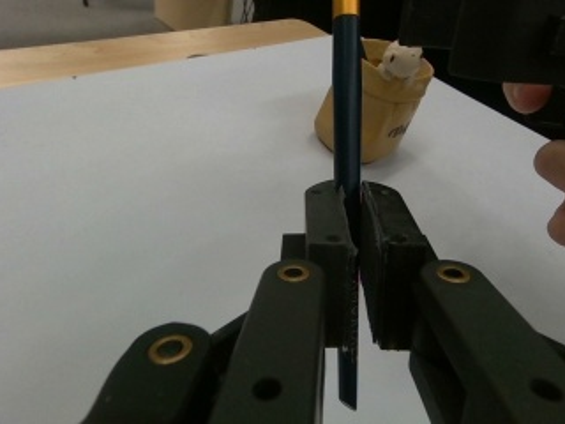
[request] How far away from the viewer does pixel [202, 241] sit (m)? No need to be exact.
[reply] ~0.23 metres
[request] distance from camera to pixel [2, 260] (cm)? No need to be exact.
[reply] ~20 centimetres
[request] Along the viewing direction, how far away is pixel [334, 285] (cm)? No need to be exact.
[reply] ~8 centimetres
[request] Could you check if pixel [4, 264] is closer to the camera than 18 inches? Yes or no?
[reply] yes
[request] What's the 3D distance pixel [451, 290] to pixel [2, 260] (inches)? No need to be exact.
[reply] ~8 inches
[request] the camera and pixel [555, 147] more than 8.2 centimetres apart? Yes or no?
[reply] yes
